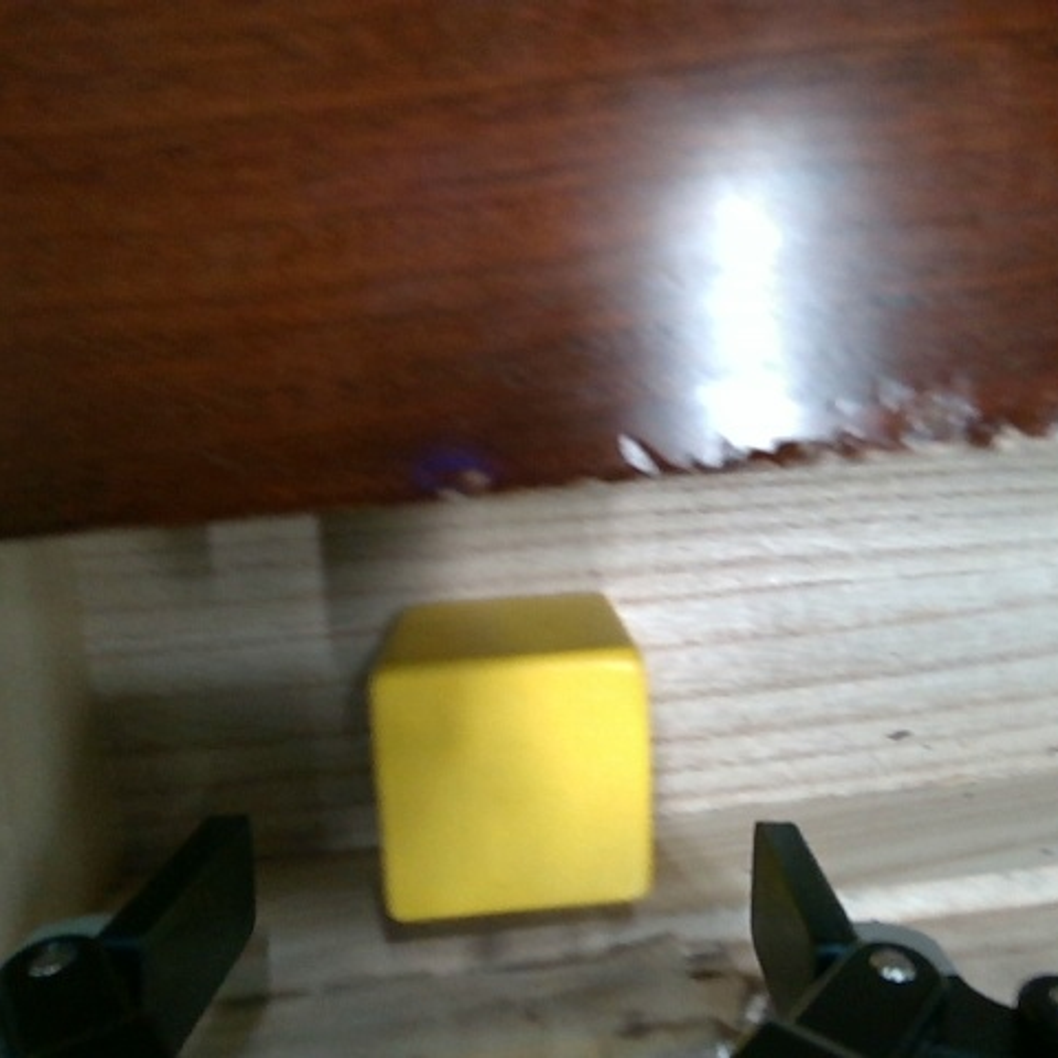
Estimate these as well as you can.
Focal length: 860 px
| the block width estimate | 5 cm |
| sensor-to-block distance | 16 cm |
